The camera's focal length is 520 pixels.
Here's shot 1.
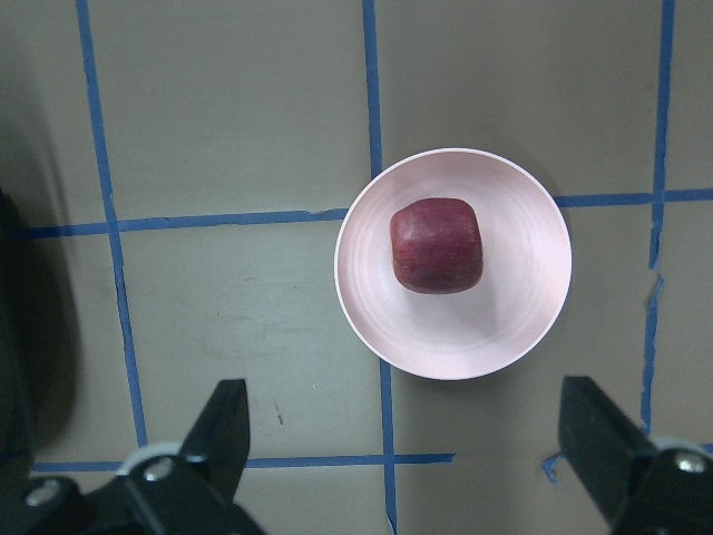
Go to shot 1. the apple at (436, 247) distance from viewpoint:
0.376 m.
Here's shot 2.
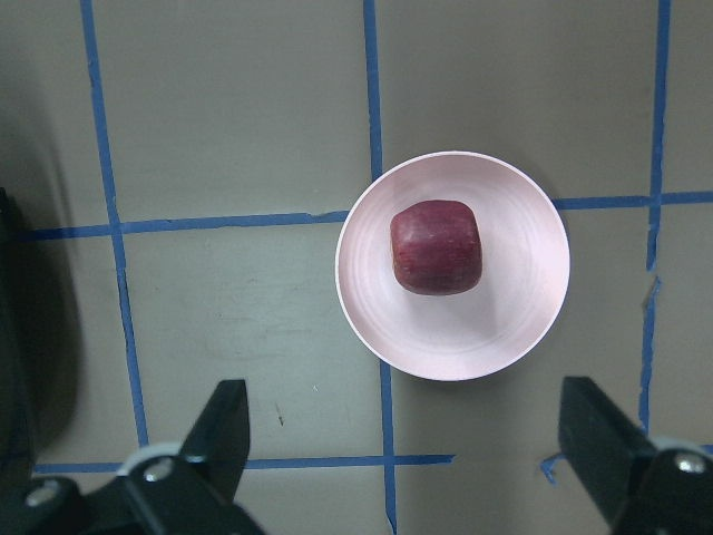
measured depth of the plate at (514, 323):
0.462 m.
